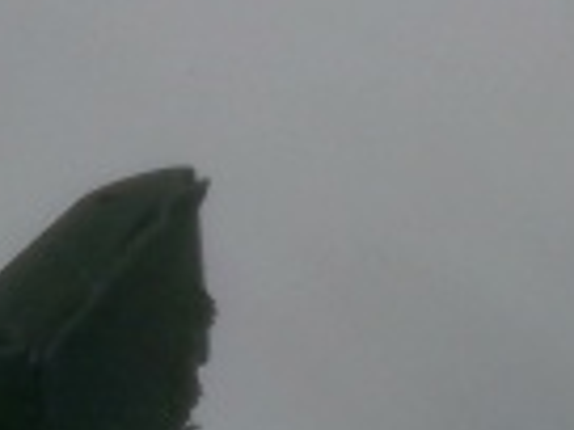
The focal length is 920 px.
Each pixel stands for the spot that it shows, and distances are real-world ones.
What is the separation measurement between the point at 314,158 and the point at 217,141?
30 millimetres

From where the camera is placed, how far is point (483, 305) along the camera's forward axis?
226mm

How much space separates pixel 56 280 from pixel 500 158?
0.196 metres

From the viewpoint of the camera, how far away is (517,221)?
0.240m

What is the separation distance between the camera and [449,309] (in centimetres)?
22.7

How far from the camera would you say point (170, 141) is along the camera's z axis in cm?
27.8

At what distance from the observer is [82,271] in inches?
3.06

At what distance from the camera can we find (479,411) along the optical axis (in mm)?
209

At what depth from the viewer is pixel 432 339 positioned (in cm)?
22.2

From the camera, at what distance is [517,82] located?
0.273 m

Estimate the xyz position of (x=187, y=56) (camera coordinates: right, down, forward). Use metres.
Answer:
(-0.030, -0.051, 0.301)

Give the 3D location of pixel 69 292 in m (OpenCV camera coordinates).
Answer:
(-0.016, 0.006, 0.075)

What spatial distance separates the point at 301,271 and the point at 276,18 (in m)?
0.104

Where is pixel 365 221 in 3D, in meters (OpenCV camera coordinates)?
(0.022, 0.001, 0.248)

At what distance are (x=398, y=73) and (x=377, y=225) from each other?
60mm

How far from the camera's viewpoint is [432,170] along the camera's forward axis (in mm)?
256
